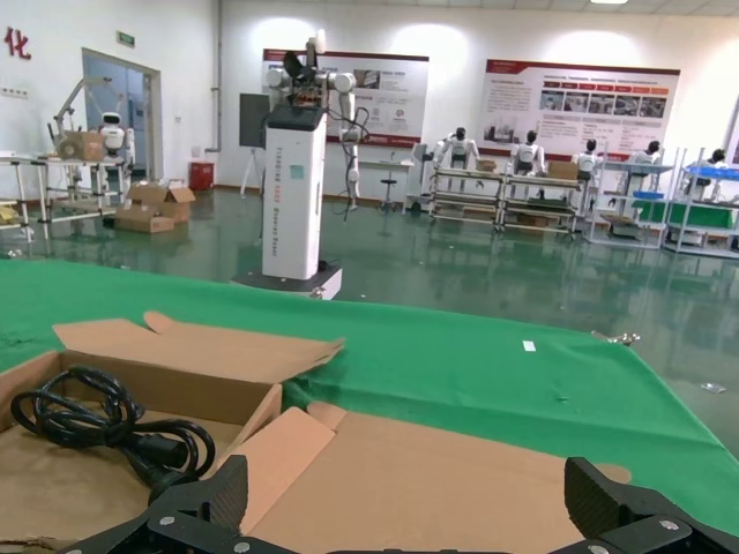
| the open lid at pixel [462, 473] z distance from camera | 39.7 cm |
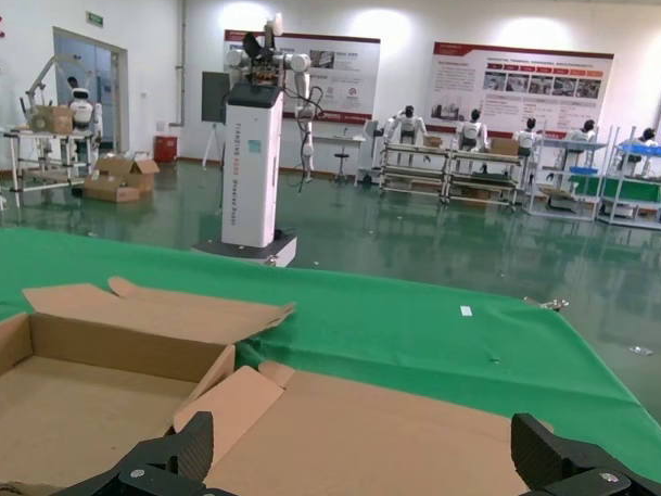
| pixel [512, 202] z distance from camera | 609.9 cm |
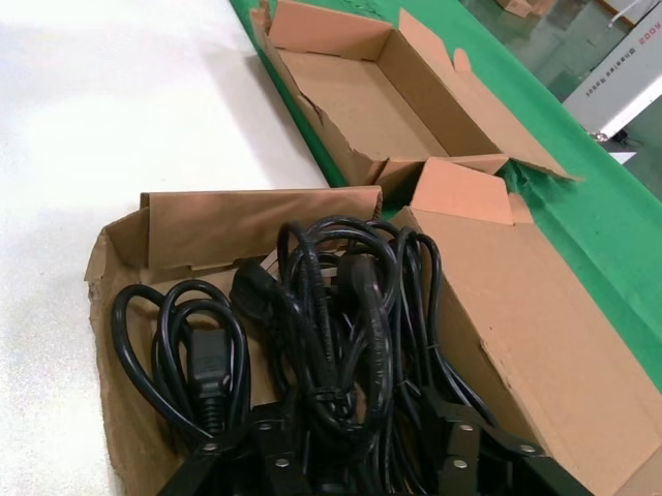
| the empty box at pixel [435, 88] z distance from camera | 49.0 cm |
